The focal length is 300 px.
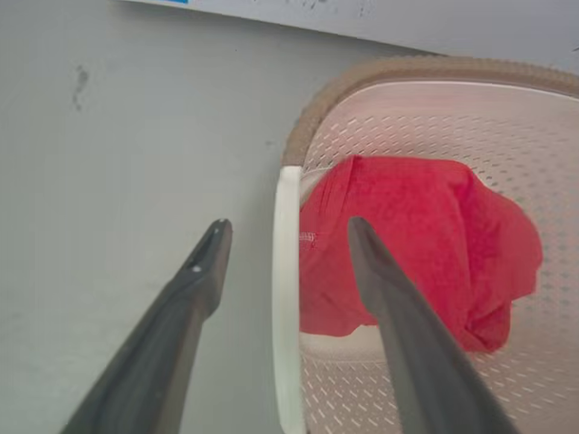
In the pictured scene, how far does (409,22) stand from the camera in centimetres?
27.7

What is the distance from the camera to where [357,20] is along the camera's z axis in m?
0.273

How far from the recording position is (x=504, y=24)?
0.883 ft

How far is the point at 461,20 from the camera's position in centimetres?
26.8

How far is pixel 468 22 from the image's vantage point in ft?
0.889

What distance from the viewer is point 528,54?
31.2cm

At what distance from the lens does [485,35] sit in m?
0.287

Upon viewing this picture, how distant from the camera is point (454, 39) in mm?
297

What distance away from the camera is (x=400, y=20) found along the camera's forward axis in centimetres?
27.6
